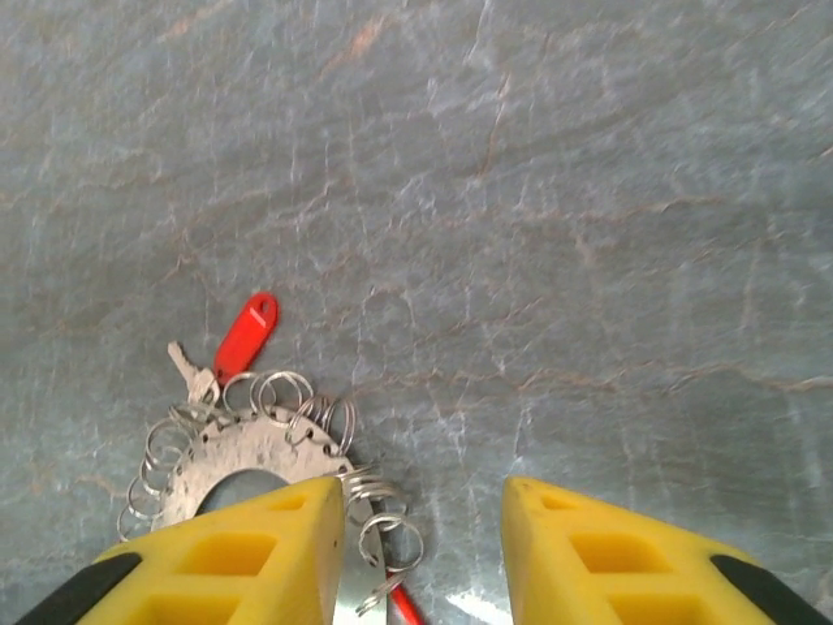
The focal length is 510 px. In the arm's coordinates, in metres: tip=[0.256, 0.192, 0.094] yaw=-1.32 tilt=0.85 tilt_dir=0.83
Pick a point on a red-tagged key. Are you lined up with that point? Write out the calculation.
Red-tagged key: at (250, 331)
Where the gripper would land if lowered straight down: (557, 468)
Offset right in the image ≈ -0.140 m
Offset up in the image ≈ 0.055 m
Image right, in the arm's axes = (cos(yaw), sin(yaw)) = (cos(-1.32), sin(-1.32)) = (0.248, -0.969)
Image up, in the arm's axes = (-sin(yaw), cos(yaw)) = (0.969, 0.248)
Move = offset right × image right + offset up × image up = -0.140 × (0.248, -0.969) + 0.055 × (0.969, 0.248) = (0.019, 0.149) m
New position = tip + move = (0.256, 0.192) + (0.019, 0.149) = (0.275, 0.341) m
Length of the move = √(0.019² + 0.149²) = 0.150 m
Lined up (within 0.02 m)? 0.150 ≥ 0.02, so no
